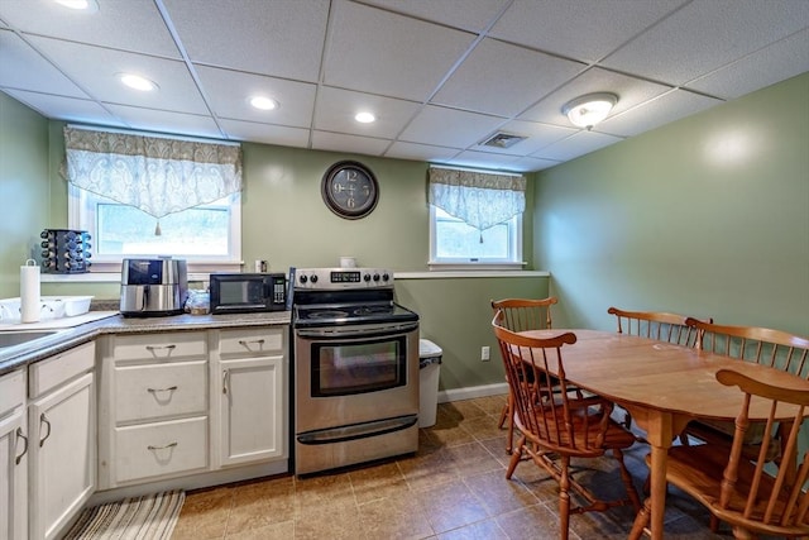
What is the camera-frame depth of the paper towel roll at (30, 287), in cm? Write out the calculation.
Opposite edges: (29, 258), (31, 323)
Physical span parallel to the image plane ≈ 32.9 cm
Span in pixels = √((31 - 29)² + (323 - 258)²) = 65 px
Focal length ≈ 330 px
Depth = focal length · physical span / span in pixels = 330 · 32.9 / 65 = 167.0 cm
